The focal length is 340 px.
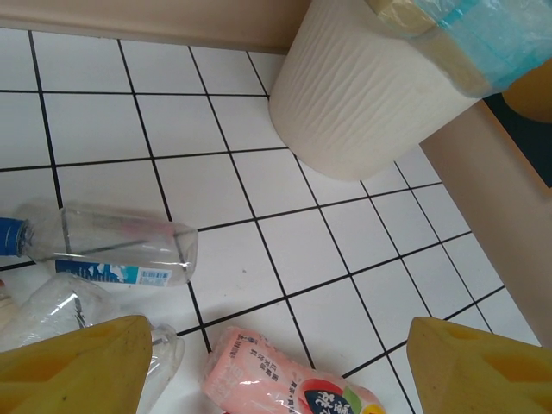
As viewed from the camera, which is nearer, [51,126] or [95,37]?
[51,126]

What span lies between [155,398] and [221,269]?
0.13 metres

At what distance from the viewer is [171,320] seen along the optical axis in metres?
0.33

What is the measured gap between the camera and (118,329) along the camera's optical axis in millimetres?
81

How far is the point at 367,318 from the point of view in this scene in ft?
1.37

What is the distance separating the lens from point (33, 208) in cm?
32.1

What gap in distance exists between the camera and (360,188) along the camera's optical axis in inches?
20.57

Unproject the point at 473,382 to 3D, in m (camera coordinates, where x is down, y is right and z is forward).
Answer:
(0.033, 0.038, 0.064)

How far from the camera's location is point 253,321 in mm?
357

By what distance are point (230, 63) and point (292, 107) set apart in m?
0.15

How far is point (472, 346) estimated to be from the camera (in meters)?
0.07

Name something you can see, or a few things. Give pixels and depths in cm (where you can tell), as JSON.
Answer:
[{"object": "blue label", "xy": [97, 272], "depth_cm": 27.8}, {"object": "pink-labelled bottle", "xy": [276, 383], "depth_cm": 27.8}, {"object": "crumpled clear bottle", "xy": [52, 311]}]

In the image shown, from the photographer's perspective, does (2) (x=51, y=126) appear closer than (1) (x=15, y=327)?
No

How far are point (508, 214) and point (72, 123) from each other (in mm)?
683

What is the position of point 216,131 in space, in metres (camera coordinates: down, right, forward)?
(-0.104, -0.077, 0.459)

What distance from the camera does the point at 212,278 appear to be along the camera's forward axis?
36.1 centimetres

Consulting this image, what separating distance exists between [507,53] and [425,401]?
33.1cm

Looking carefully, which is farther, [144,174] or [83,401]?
[144,174]
